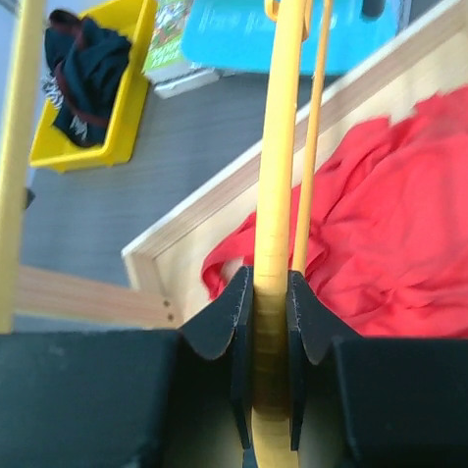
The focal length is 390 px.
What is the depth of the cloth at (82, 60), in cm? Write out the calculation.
Actual size ~ 21.7 cm
Edges: (62, 132), (94, 20)
Size in pixels = sqrt((94 - 62)**2 + (132 - 20)**2) = 116 px
Depth = focal length * actual size / size in pixels = 390 * 21.7 / 116 = 73.0 cm
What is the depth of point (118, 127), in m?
0.675
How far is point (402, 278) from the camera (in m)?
0.370
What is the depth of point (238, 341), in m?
0.082
